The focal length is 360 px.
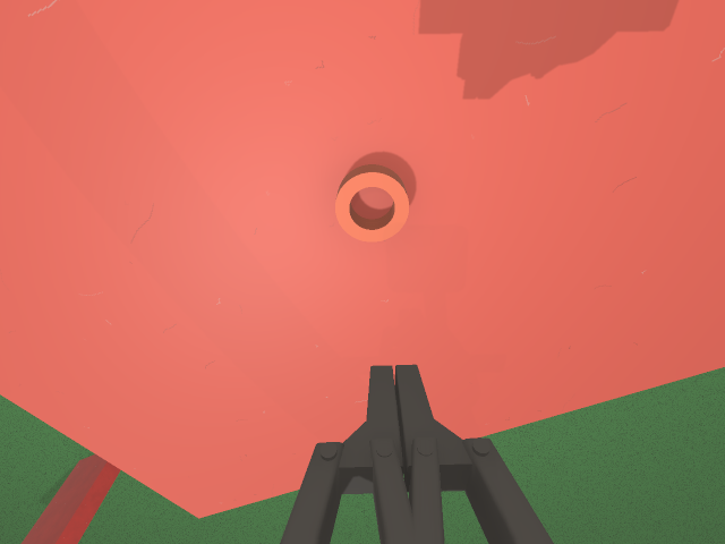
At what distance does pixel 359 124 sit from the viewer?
0.783 feet

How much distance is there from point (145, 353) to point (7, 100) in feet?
0.746

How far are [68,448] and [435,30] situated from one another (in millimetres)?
2418

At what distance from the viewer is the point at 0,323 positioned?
13.26 inches

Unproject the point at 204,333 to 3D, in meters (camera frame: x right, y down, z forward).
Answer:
(-0.150, 0.058, 0.340)

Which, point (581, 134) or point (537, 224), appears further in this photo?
point (537, 224)

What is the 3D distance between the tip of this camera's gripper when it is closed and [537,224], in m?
0.206

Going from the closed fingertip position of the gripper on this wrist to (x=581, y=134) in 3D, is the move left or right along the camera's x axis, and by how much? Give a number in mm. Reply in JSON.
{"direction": "right", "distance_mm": 136}

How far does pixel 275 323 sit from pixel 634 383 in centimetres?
36.7

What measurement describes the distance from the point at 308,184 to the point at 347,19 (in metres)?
0.103

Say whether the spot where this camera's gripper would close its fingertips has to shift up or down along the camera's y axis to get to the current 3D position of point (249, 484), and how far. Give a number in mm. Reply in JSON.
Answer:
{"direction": "down", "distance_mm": 247}

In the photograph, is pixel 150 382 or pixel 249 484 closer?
pixel 150 382

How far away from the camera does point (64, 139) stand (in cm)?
24.7

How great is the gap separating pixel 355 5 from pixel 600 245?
0.808 feet

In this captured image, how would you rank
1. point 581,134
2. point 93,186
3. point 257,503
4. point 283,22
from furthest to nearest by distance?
point 257,503 → point 93,186 → point 581,134 → point 283,22

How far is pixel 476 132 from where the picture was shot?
9.46 inches

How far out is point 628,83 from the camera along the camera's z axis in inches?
8.81

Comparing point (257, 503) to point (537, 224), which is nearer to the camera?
point (537, 224)

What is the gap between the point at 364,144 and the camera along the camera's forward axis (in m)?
0.246

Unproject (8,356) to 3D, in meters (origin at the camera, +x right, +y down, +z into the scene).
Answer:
(-0.355, 0.085, 0.360)

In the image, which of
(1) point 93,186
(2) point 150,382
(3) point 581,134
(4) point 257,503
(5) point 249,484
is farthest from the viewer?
(4) point 257,503

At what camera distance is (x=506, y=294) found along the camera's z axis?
310mm

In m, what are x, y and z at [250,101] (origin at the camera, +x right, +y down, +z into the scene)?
(-0.072, -0.111, 0.232)

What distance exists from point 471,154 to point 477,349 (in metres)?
0.187

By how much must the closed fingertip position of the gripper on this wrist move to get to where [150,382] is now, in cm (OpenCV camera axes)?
(-23.5, 7.8, 24.9)

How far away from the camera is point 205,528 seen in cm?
223.5

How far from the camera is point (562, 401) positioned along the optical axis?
0.383 m
